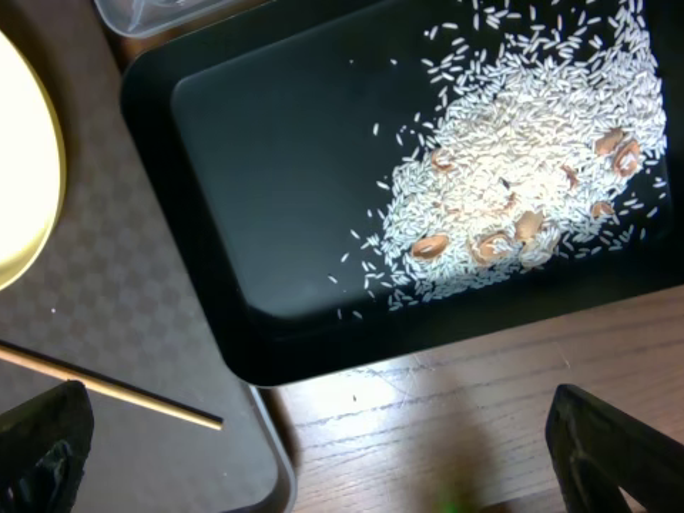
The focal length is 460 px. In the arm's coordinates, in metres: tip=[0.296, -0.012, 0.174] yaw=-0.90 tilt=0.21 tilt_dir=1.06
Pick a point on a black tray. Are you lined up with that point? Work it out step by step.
Black tray: pixel (252, 107)
Going straight down, the gripper lands at: (340, 241)
Gap right in the picture ≈ -0.050 m
Gap up in the picture ≈ 0.075 m
Picture right, in the arm's axes = (cos(yaw), sin(yaw)) = (cos(-0.90), sin(-0.90)) = (0.622, -0.783)
Picture up, in the arm's axes = (-sin(yaw), cos(yaw)) = (0.783, 0.622)
Move = gap right × picture right + gap up × picture up = -0.050 × (0.622, -0.783) + 0.075 × (0.783, 0.622) = (0.028, 0.086) m
Goal = tip + move = (0.296, -0.012) + (0.028, 0.086) = (0.324, 0.074) m
Length of the move = √(0.028² + 0.086²) = 0.090 m
Lined up (within 0.02 m)? 0.090 ≥ 0.02, so no
